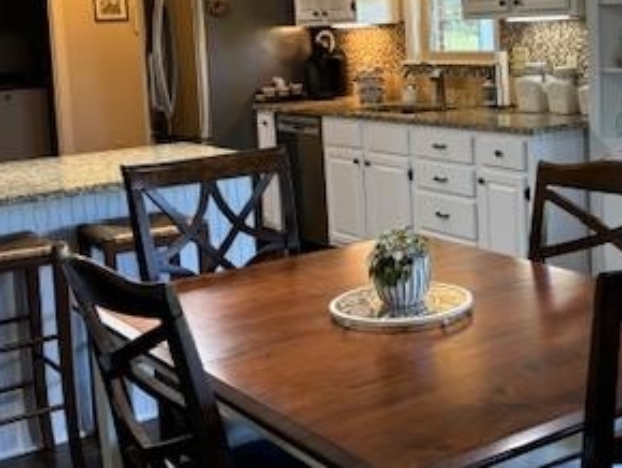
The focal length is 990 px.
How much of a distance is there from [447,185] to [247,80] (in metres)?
2.08

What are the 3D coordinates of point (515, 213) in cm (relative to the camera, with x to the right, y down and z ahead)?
(93, -9, 446)

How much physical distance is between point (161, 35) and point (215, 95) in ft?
2.11

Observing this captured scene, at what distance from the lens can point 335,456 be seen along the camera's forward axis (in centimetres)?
149

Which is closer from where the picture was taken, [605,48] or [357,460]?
[357,460]

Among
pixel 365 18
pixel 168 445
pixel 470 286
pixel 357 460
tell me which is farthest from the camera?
pixel 365 18

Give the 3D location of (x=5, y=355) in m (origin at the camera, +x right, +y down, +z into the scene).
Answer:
(-1.02, 0.40, 3.58)

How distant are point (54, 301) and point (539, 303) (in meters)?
1.94

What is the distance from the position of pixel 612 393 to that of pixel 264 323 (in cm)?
92

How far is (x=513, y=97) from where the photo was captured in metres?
5.18

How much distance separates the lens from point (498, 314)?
2.07m

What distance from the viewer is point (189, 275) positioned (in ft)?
9.07

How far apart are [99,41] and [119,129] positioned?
71 cm

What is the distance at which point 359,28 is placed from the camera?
21.3ft

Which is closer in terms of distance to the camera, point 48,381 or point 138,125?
point 48,381

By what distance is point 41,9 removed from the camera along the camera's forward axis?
870 cm

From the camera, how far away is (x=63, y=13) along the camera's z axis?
7968 millimetres

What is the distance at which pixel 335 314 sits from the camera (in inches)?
83.2

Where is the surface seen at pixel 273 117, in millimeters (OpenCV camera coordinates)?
(-234, -741, 6335)

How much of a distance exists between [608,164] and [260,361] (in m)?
1.13

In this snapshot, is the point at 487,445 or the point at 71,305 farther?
the point at 71,305

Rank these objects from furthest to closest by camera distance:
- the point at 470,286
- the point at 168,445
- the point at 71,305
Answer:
the point at 71,305 → the point at 470,286 → the point at 168,445

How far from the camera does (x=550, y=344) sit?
1.86 m
